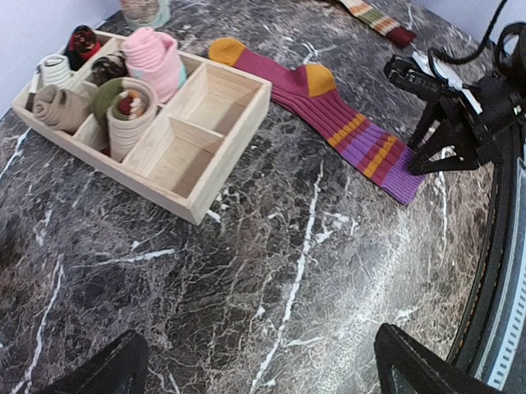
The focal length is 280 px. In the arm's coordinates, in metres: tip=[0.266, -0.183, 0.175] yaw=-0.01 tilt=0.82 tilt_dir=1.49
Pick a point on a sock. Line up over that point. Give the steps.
Sock: at (306, 90)
Where the gripper would land: (249, 325)
Offset right in the picture ≈ 0.069 m
Offset up in the picture ≈ 0.265 m
Picture right, in the arm's axes = (cos(yaw), sin(yaw)) = (cos(-0.01), sin(-0.01)) = (1.000, -0.010)
Picture up, in the arm's axes = (-sin(yaw), cos(yaw)) = (0.010, 1.000)
Move = offset right × picture right + offset up × picture up = 0.069 × (1.000, -0.010) + 0.265 × (0.010, 1.000) = (0.072, 0.264) m
New position = tip + move = (0.266, -0.183) + (0.072, 0.264) = (0.338, 0.081) m
Distance to move = √(0.072² + 0.264²) = 0.274 m
Lined up before the move (within 0.02 m)? 0.274 ≥ 0.02, so no
